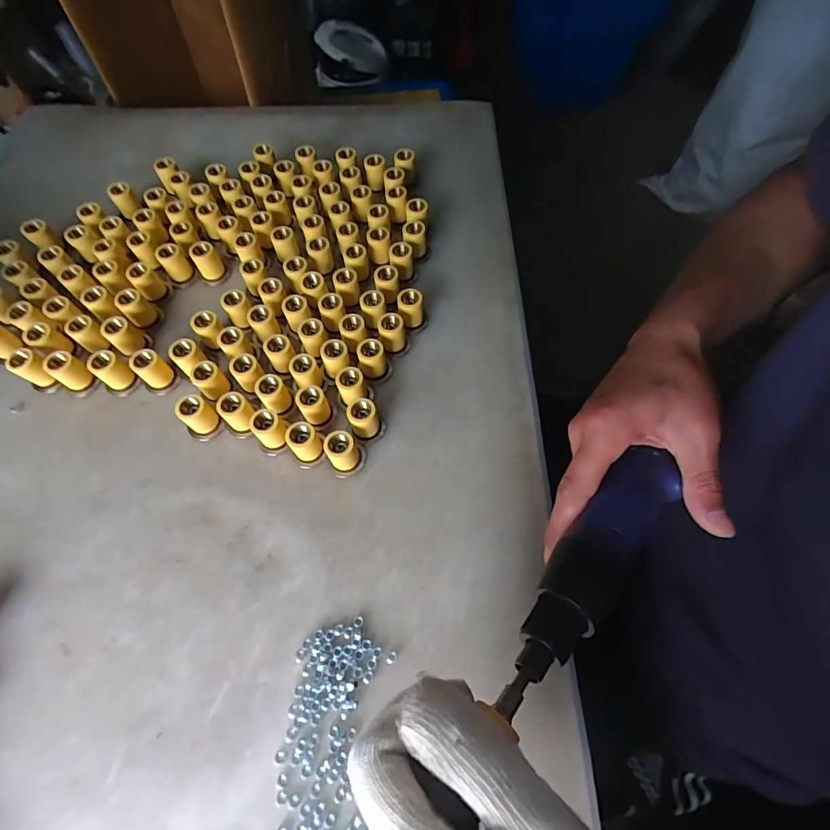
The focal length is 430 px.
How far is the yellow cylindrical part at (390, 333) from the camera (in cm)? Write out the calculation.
Edge pixels: (388, 312), (396, 353)
Actual span ~ 3.7 cm
Span in pixels = sqrt((396 - 388)**2 + (353 - 312)**2) = 42 px
Distance = focal length * actual span / span in pixels = 430 * 3.7 / 42 = 37.9 cm
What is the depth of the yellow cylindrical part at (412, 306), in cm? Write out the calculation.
Edge pixels: (409, 287), (411, 329)
Actual span ~ 3.7 cm
Span in pixels = sqrt((411 - 409)**2 + (329 - 287)**2) = 42 px
Distance = focal length * actual span / span in pixels = 430 * 3.7 / 42 = 37.9 cm
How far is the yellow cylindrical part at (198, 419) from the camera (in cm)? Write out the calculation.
Edge pixels: (182, 397), (213, 436)
Actual span ~ 4.0 cm
Span in pixels = sqrt((213 - 182)**2 + (436 - 397)**2) = 50 px
Distance = focal length * actual span / span in pixels = 430 * 4.0 / 50 = 34.4 cm
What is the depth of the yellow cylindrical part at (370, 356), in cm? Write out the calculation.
Edge pixels: (367, 338), (377, 379)
Actual span ~ 3.6 cm
Span in pixels = sqrt((377 - 367)**2 + (379 - 338)**2) = 42 px
Distance = focal length * actual span / span in pixels = 430 * 3.6 / 42 = 36.9 cm
